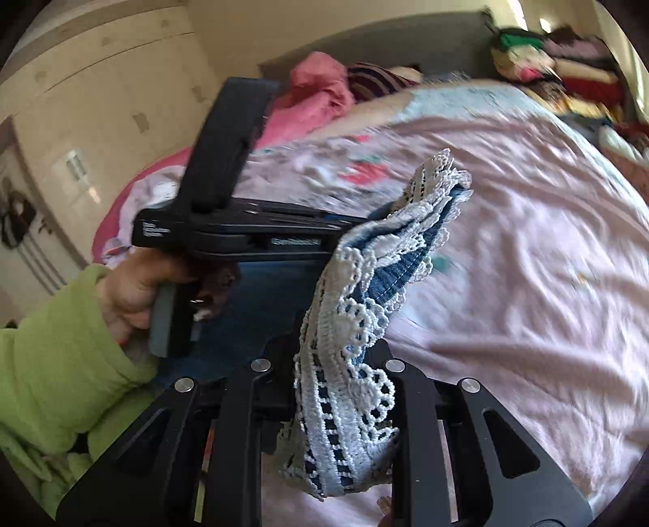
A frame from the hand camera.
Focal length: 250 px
Prompt: Depth of the pink bedspread near (527, 243) from the viewer?
Response: Approx. 166mm.

Prompt: Which is further into the scene, the spot at pixel (360, 75) or the spot at pixel (407, 153)?
Response: The spot at pixel (360, 75).

Prompt: Does the spot at pixel (237, 63) sit beyond the 4000mm mark from the camera? Yes or no?
Response: No.

Prompt: Which is closer to where the photo was taken from, the spot at pixel (492, 74) or the spot at pixel (228, 364)?
Response: The spot at pixel (228, 364).

